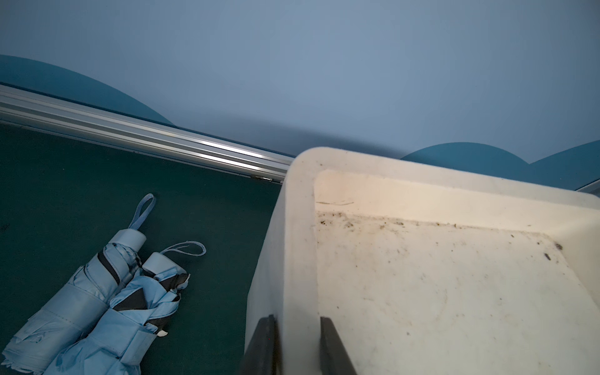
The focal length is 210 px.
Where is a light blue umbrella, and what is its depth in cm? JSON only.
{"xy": [69, 314], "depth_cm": 22.6}
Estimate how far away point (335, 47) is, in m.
0.258
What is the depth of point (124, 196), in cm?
34.5
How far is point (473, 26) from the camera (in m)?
0.228
